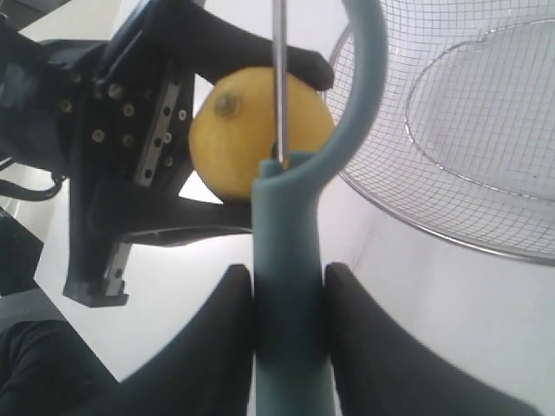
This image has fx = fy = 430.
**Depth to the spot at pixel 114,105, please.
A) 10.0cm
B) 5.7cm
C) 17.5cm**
C)

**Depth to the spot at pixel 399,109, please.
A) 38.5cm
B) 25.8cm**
A)

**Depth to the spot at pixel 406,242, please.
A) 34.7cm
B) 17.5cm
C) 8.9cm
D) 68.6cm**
A)

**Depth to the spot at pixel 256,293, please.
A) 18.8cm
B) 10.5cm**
B)

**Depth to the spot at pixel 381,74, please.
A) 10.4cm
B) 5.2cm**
A)

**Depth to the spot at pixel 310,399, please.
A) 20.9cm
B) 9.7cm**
B)

